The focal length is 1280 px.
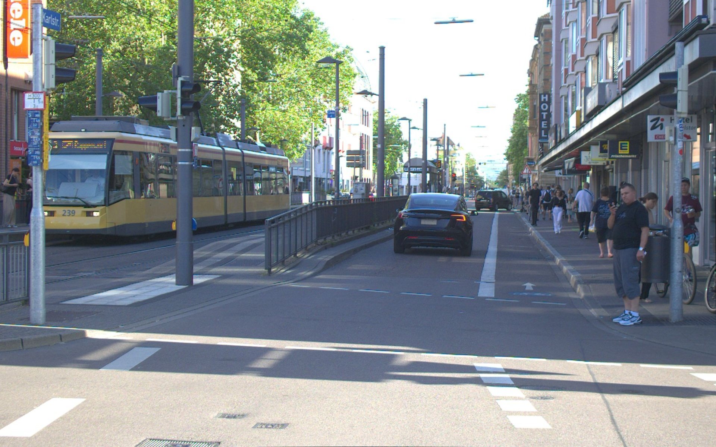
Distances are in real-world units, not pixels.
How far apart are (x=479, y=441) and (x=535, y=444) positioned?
1.17ft

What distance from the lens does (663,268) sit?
16048 millimetres

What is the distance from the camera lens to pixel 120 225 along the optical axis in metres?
33.0

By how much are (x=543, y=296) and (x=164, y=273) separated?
6663 mm

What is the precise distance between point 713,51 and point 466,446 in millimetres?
10370

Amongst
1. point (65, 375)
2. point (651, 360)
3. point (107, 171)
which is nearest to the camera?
point (65, 375)

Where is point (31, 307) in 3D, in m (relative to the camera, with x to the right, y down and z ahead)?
(-4.00, 1.08, 15.78)

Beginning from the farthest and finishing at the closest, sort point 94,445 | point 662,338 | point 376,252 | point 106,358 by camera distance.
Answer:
point 376,252 → point 662,338 → point 106,358 → point 94,445

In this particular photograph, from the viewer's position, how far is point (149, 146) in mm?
34518

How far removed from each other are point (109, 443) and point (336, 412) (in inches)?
71.9

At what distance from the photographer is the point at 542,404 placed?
9682 mm

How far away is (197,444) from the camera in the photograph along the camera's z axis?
26.3ft

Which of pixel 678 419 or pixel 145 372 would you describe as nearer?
pixel 678 419

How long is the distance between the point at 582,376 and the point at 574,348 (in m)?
1.97

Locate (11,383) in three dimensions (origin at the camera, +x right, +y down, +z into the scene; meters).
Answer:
(-2.73, 1.30, 10.11)

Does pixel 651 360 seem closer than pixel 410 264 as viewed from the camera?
Yes

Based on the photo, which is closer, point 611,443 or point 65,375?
point 611,443

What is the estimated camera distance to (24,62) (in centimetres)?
6260

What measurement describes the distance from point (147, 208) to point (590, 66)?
26429mm

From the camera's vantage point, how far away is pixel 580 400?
985 cm

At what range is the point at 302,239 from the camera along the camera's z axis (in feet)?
80.9

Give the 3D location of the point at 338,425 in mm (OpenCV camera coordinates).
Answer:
(-115, 1382, 8612)

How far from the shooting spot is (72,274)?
21684 millimetres
